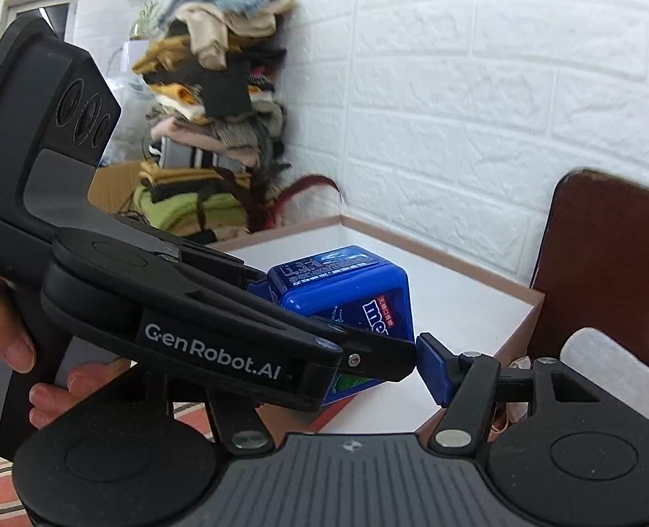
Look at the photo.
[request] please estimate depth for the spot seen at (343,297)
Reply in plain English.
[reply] Looks like 125mm.
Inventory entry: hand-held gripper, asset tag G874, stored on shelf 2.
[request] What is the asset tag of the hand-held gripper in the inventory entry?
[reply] The asset tag of the hand-held gripper is G874.
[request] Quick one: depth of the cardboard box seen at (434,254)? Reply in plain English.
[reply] 389mm, roughly.
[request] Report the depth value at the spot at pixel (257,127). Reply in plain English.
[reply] Its depth is about 578mm.
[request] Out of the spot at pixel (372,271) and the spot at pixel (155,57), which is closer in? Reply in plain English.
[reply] Going with the spot at pixel (372,271).
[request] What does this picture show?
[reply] A black hand-held gripper marked GenrobotAI holds a blue package over a shallow open box with a white inside, with a pile of folded clothes and a white brick-patterned wall behind.
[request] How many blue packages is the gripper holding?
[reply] The gripper is holding one blue package.
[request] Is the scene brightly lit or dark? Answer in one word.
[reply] Bright
